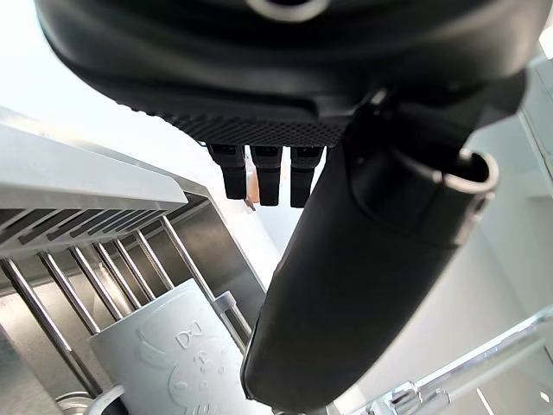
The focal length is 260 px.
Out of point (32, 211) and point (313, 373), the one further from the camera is point (32, 211).
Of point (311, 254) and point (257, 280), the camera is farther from point (257, 280).
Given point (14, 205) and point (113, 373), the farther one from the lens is point (113, 373).
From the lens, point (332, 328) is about 6.6 cm away.
